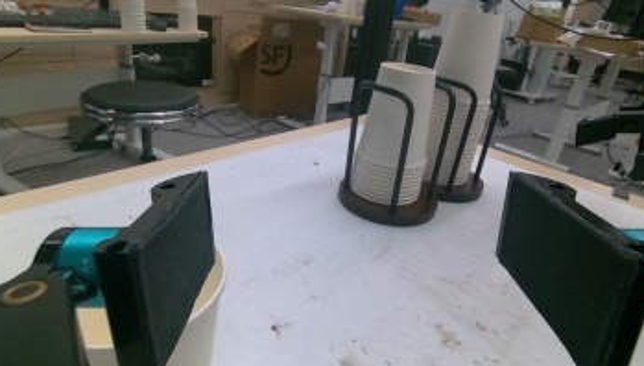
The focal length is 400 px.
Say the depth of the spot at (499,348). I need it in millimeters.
Estimated at 266 mm.

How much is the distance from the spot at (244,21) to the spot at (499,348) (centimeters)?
Roughly 289.6 cm.

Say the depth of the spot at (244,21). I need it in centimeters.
280.3 cm.

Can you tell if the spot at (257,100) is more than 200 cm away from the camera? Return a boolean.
true

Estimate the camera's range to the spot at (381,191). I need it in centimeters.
Looks like 40.3 cm.

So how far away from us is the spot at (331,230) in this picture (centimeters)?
37.5 cm from the camera.

